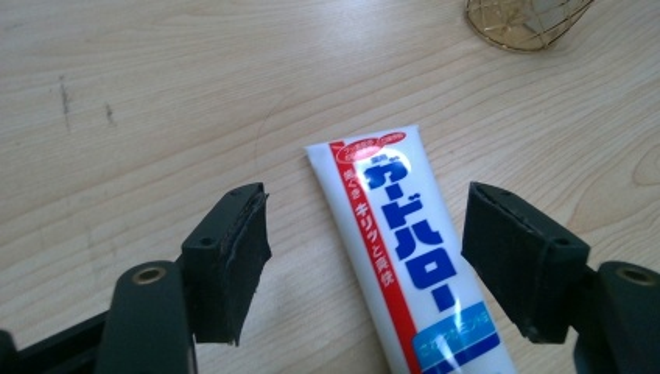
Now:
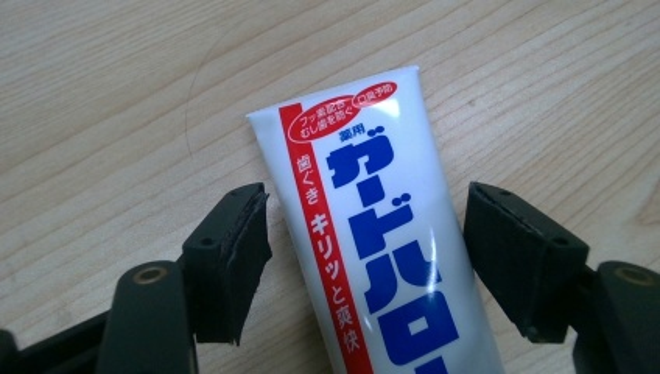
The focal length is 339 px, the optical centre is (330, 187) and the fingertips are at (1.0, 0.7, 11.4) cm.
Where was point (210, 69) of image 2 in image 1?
[274, 119]
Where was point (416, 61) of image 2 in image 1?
[415, 123]
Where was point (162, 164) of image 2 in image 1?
[237, 178]
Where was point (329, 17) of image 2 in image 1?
[356, 94]
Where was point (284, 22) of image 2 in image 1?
[326, 94]
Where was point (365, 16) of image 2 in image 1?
[380, 95]
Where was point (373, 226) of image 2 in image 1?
[397, 211]
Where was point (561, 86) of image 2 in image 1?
[509, 145]
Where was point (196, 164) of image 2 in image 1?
[263, 179]
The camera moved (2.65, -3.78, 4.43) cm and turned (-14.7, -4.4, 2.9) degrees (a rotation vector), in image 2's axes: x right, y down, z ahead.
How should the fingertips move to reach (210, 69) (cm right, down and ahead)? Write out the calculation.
Match in image 1: (274, 119)
Lens distortion: small
Corrected for the turn = (274, 119) rotated by (14.7, 4.4, -2.9) degrees = (291, 25)
Disparity in x = 291 − 210 = 81 px
Pixels from centre = 291 − 330 = -39 px
Depth = (focal length × move right − pixels from centre × move ahead) ÷ disparity = (339 × 2.65 − (-39) × 4.43) ÷ 81 = (898.35 − (-172.77)) ÷ 81 = 1071.12 ÷ 81 = 13.2 cm
Right of the camera = (x − centre x) × depth ÷ focal length = (210 − 330) × 13.2 ÷ 339 = -4.7 cm
Down from the camera = (y − centre y) × depth ÷ focal length = (69 − 187) × 13.2 ÷ 339 = -4.6 cm
Offset = (right, down, depth) − fingertips = (-4.7, -4.6, 13.2) − (1.0, 0.7, 11.4) = (-5.7, -5.3, 1.8) cm
Between the fingers? no
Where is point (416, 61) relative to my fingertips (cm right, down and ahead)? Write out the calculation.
Match in image 1: (415, 123)
Lens distortion: small
Corrected for the turn = (415, 123) rotated by (14.7, 4.4, -2.9) degrees = (446, 18)
Disparity in y = 18 − 61 = -43 px
Pixels from centre = 18 − 187 = -169 px
Depth = (focal length × move down − pixels from centre × move ahead) ÷ disparity = (339 × (-3.78) − (-169) × 4.43) ÷ (-43) = (-1281.42 − (-748.67)) ÷ (-43) = -532.75 ÷ (-43) = 12.4 cm
Right of the camera = (x − centre x) × depth ÷ focal length = (416 − 330) × 12.4 ÷ 339 = 3.1 cm
Down from the camera = (y − centre y) × depth ÷ focal length = (61 − 187) × 12.4 ÷ 339 = -4.6 cm
Offset = (right, down, depth) − fingertips = (3.1, -4.6, 12.4) − (1.0, 0.7, 11.4) = (2.1, -5.3, 1.0) cm
Between the fingers? no
